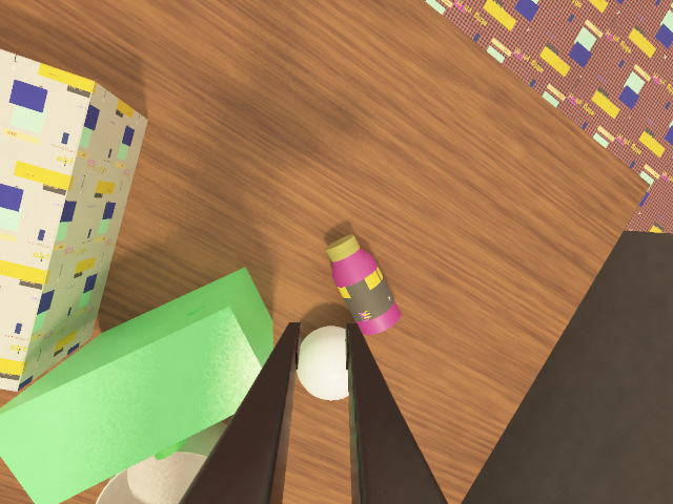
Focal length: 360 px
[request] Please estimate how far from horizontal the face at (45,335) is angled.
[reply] 90 deg.
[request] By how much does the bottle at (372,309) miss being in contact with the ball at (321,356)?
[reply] 0.007 m.
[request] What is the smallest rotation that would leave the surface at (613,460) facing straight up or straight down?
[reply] 90 deg.
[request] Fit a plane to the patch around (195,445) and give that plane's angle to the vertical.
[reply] 1 deg.
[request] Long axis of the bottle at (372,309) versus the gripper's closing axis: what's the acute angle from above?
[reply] 61 deg.
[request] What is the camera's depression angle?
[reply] 77 deg.
